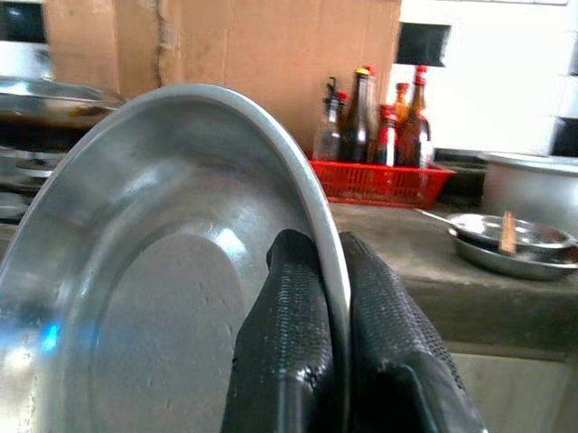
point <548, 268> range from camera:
406 mm
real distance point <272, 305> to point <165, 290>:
97 mm
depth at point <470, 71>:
898 mm
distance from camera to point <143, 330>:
147 mm
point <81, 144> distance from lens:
150 mm
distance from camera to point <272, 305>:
64 mm
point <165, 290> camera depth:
147 mm
